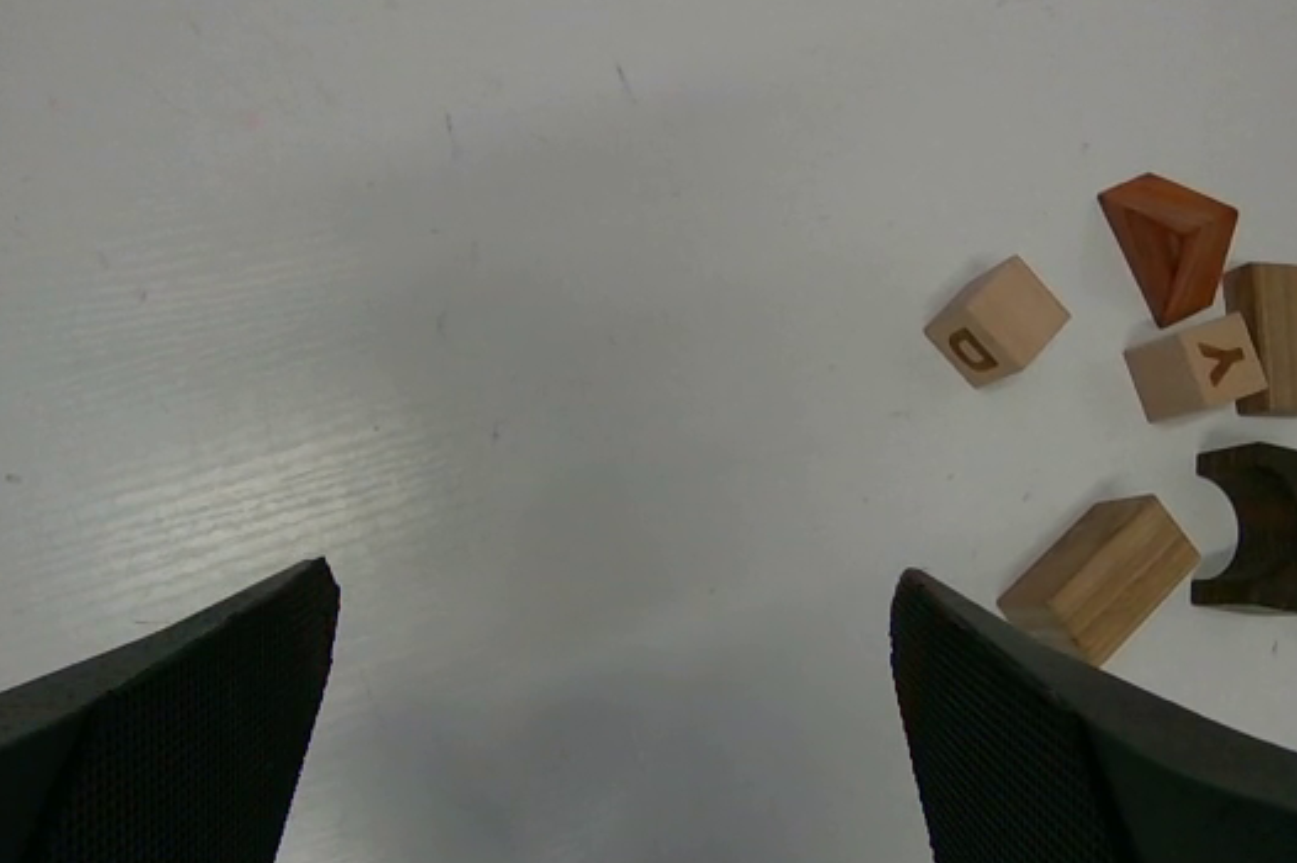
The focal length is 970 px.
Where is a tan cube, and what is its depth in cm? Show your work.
Position in the image: (1002, 321)
Edges: (954, 363), (1042, 284)
Apparent span = √((1042 − 954)² + (363 − 284)²) = 118 px
Real span ≈ 3.9 cm
Distance from the camera = focal length × real span ÷ apparent span = 970 × 3.9 ÷ 118 = 32.1 cm
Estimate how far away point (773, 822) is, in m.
0.316
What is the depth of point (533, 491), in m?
0.313
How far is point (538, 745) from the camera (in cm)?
30.2
